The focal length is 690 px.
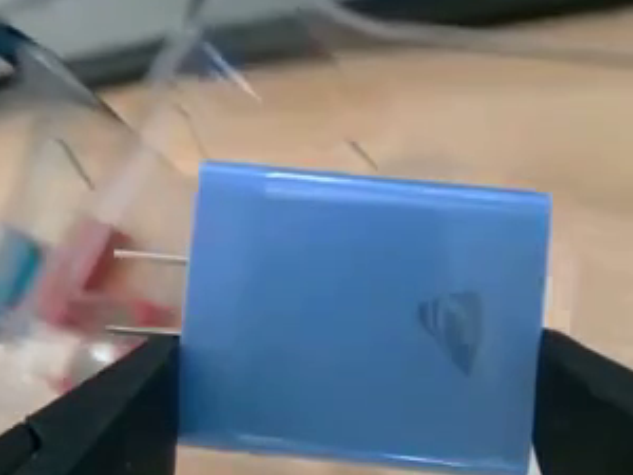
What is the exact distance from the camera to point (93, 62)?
1.518 feet

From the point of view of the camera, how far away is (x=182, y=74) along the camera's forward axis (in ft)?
1.37

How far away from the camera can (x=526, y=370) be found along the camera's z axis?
0.336 ft

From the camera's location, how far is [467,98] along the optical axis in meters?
0.30

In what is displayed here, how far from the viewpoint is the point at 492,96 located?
29.1 cm

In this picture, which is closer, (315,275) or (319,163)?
(315,275)

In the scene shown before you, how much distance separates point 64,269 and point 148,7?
2102mm

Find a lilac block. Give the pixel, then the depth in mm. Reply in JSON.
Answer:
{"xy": [361, 328], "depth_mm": 103}

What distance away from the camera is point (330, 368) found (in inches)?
4.07

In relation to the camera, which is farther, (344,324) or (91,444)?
(344,324)

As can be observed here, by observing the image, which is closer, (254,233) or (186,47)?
(254,233)

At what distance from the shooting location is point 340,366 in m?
0.10

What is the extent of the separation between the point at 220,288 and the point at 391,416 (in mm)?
32

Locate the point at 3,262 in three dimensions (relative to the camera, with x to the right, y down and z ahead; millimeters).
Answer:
(-196, 16, 422)

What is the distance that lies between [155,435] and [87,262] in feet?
1.01

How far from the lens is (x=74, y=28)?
2518mm

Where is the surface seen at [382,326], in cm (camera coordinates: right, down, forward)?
(1.0, 1.3, 10.3)

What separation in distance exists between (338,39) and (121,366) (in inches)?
11.23

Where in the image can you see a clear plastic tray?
(39, 279)
